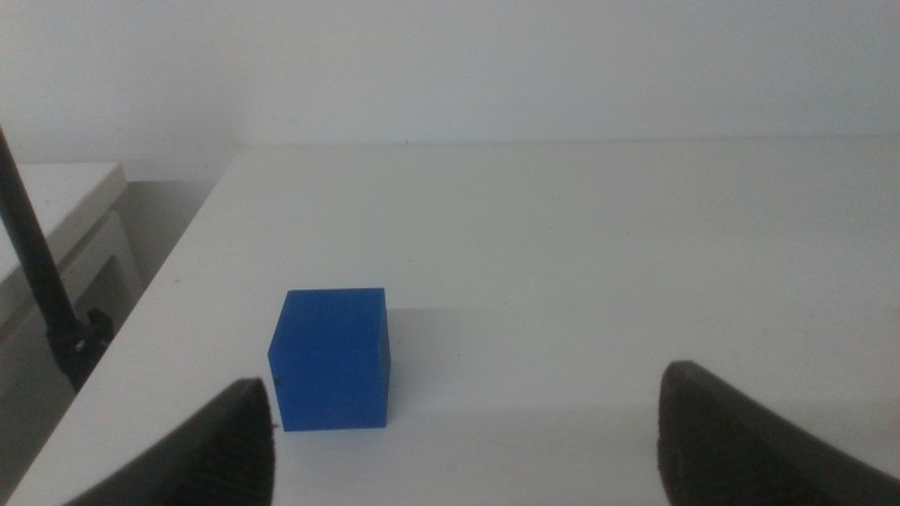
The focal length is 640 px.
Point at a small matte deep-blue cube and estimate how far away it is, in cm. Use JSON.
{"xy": [329, 349], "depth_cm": 29.7}
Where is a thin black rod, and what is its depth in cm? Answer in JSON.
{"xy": [23, 226], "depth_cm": 43.0}
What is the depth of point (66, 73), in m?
0.601
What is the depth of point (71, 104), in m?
0.617
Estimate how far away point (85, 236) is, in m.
0.569
